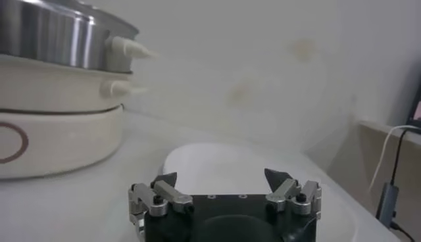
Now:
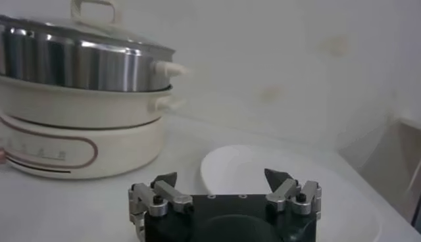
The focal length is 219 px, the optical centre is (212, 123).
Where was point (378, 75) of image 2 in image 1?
[341, 79]
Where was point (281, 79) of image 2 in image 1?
[251, 79]
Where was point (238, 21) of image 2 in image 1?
[209, 17]
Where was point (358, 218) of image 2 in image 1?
[334, 215]
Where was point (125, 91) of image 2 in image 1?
[72, 65]
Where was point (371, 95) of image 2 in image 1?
[335, 98]
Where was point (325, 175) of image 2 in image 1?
[297, 174]
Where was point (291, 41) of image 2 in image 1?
[261, 42]
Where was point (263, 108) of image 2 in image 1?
[233, 109]
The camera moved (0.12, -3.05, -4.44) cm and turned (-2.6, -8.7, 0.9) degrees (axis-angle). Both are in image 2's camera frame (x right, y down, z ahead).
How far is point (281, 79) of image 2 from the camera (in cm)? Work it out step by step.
Match in image 1: (251, 79)
Lens distortion: small
Without the rotation = (251, 79) rotated by (2.6, 8.7, -0.9) degrees = (286, 66)
Disparity in y = 66 − 79 = -13 px
Pixels from centre = 66 − 123 = -57 px
Depth = (focal length × move down − pixels from centre × move ahead) / disparity = (219 × (-3.05) − (-57) × (-4.44)) / (-13) = (-667.95 − 253.08) / (-13) = -921.03 / (-13) = 70.8 cm
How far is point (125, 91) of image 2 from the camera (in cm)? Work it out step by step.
Match in image 1: (72, 65)
Lens distortion: small
Without the rotation = (72, 65) rotated by (2.6, 8.7, -0.9) degrees = (113, 61)
Disparity in y = 61 − 91 = -30 px
Pixels from centre = 61 − 123 = -62 px
Depth = (focal length × move down − pixels from centre × move ahead) / disparity = (219 × (-3.05) − (-62) × (-4.44)) / (-30) = (-667.95 − 275.28) / (-30) = -943.23 / (-30) = 31.4 cm
